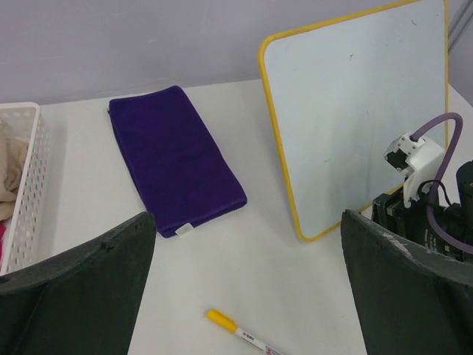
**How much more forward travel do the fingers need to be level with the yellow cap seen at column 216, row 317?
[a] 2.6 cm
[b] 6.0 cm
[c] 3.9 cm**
[c]

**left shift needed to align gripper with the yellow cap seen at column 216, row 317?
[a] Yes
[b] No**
[a]

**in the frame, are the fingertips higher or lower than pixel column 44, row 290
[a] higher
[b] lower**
[a]

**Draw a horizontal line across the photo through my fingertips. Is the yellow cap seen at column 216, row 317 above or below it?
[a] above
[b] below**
[b]

